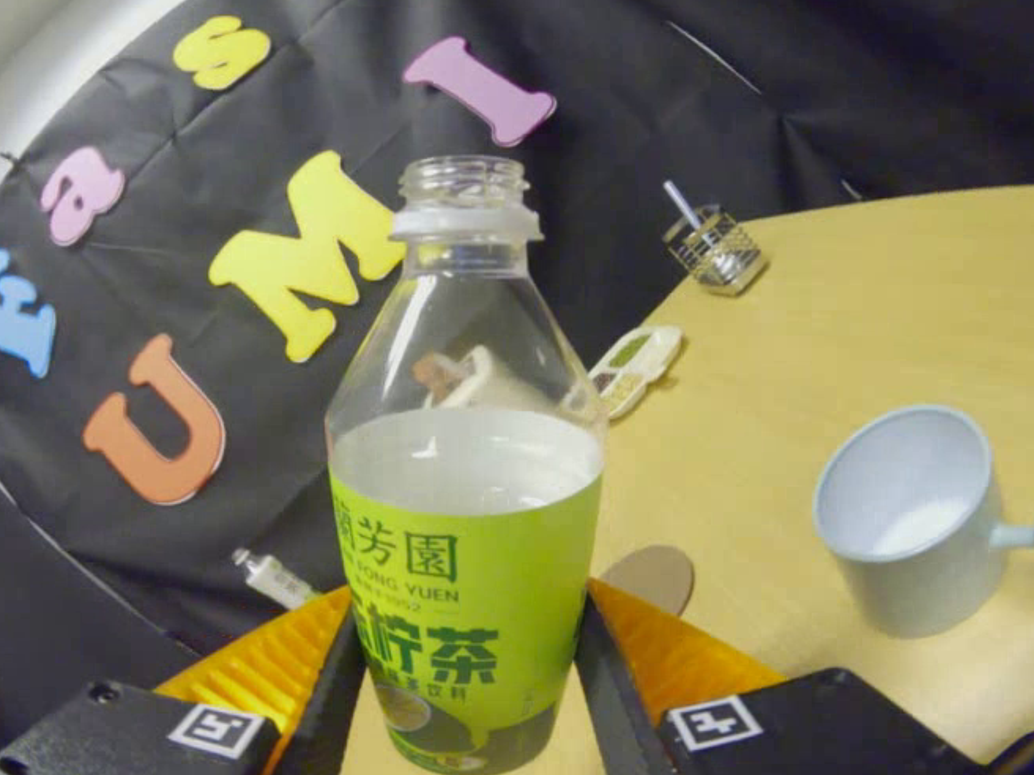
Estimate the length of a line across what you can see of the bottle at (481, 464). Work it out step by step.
True size ≈ 5.2 cm
Opposite edges: (332, 479), (603, 453)
Size in the image = √((603 − 332)² + (479 − 453)²) = 272 px
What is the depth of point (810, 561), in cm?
20.9
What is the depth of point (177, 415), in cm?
80.6
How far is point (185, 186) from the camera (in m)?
0.786
